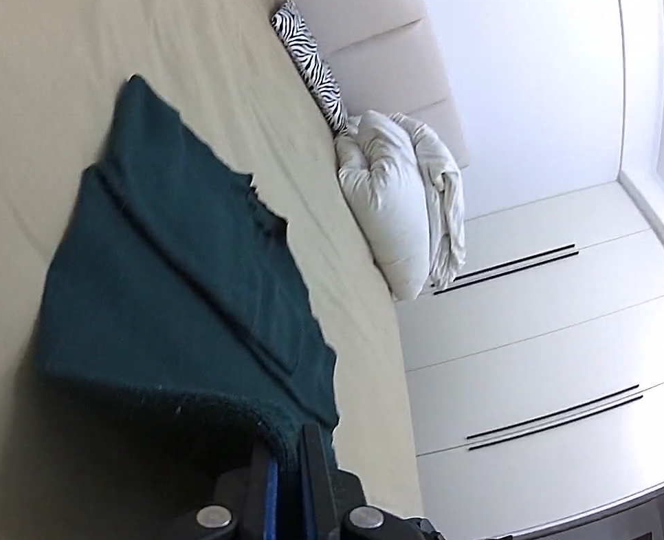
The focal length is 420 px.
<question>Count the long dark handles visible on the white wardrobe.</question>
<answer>There are four long dark handles.</answer>
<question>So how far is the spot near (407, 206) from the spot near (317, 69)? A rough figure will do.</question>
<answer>0.7m</answer>
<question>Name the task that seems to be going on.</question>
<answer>folding a garment</answer>
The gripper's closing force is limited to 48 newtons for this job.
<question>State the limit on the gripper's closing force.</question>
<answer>The closing force is limited to 48 newtons.</answer>
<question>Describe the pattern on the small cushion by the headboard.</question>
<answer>black and white zebra stripes</answer>
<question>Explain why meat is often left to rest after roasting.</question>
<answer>Resting lets the juices settle back through the meat so it stays moist when cut.</answer>
